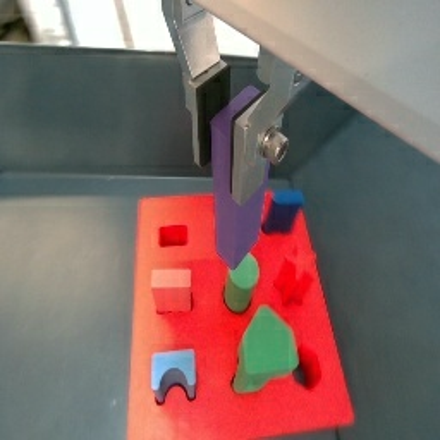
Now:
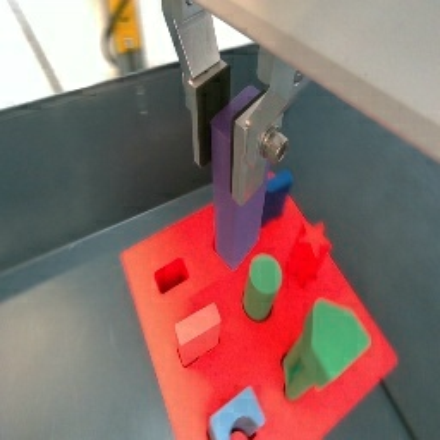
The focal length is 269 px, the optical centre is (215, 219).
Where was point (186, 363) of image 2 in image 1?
[159, 310]
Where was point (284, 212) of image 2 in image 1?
[291, 231]
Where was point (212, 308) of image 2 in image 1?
[187, 273]
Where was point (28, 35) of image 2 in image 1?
out of view
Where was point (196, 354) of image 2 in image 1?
[168, 307]
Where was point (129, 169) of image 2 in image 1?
[169, 134]
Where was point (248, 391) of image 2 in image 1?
[190, 351]
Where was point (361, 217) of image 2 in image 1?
[367, 271]
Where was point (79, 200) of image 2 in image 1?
[124, 143]
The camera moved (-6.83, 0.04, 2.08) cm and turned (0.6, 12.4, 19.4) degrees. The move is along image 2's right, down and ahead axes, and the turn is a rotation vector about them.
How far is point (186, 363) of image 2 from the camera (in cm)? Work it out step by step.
Same point in image 1: (159, 310)
Lens distortion: small, but non-square pixels can throw off triangulation
Depth: about 26.5 cm
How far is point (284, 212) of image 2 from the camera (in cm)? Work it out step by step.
Same point in image 1: (291, 231)
Lens distortion: small
Without the rotation = (291, 231) rotated by (-0.6, -12.4, -19.4) degrees = (232, 218)
Disparity in x = 232 - 284 = -52 px
Pixels from centre = 232 - 215 = 17 px
Depth = (focal length * move right - pixels from centre * move ahead) / disparity = (269 * (-6.83) - 17 * 2.08) / (-52) = (-1837.27 - 35.36) / (-52) = -1872.63 / (-52) = 36.0 cm
